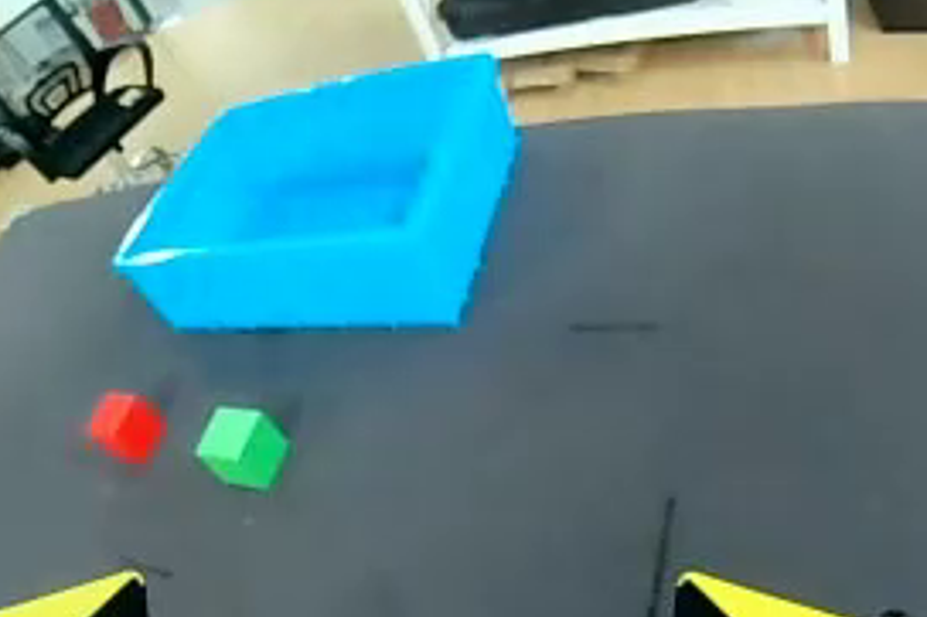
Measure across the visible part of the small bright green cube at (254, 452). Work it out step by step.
Physical size: about 4.4 cm
Endpoints: (205, 428), (282, 466)
Size in pixels = sqrt((282 - 205)^2 + (466 - 428)^2) = 86 px
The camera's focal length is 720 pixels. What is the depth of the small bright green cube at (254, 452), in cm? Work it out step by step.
Depth = focal length * physical size / size in pixels = 720 * 4.4 / 86 = 36.8 cm
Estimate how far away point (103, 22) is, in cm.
370.6
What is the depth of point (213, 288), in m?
0.420
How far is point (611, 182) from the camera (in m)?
0.418
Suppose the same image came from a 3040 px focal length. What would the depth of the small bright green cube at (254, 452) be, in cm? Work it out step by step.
Depth = focal length * physical size / size in pixels = 3040 * 4.4 / 86 = 155.5 cm
